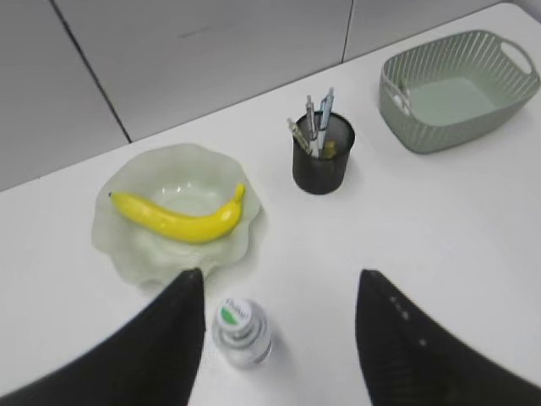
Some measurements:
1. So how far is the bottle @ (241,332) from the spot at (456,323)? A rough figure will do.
About 30 cm
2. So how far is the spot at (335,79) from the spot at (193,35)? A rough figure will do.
About 27 cm
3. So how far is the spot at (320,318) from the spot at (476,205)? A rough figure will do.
About 28 cm
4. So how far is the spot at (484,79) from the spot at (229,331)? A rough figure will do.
About 59 cm
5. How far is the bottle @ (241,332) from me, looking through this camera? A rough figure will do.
About 37 cm
